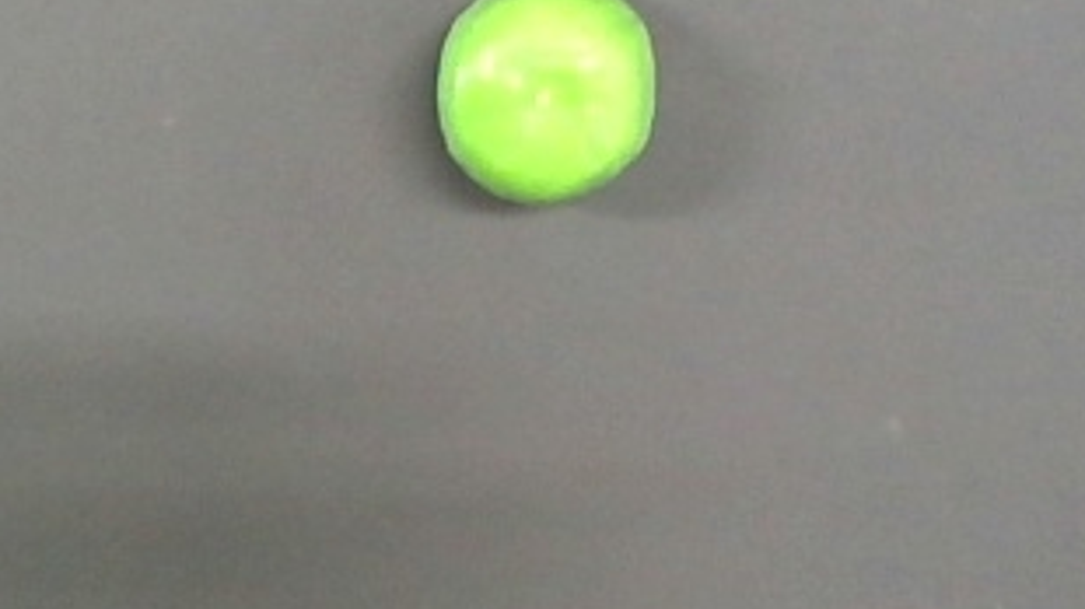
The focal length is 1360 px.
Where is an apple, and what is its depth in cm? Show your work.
Position in the image: (551, 89)
Opposite edges: (435, 89), (656, 89)
Apparent span = 656 − 435 = 221 px
Real span ≈ 6.8 cm
Depth = focal length × real span ÷ apparent span = 1360 × 6.8 ÷ 221 = 41.8 cm
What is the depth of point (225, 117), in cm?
49.0
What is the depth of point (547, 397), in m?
0.505
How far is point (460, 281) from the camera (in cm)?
49.9
